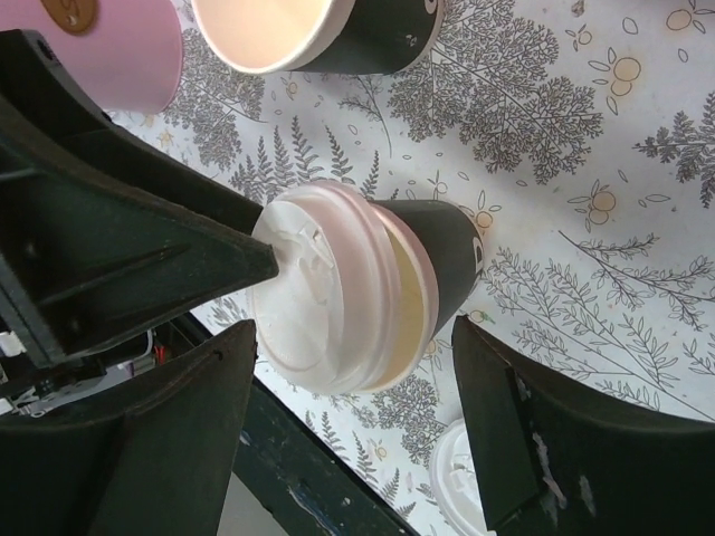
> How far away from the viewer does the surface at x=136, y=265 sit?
15.1 centimeters
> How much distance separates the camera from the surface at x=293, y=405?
38.0 centimeters
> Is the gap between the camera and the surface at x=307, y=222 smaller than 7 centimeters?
no
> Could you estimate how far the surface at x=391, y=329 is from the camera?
15.7 centimeters
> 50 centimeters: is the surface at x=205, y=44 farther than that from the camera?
no
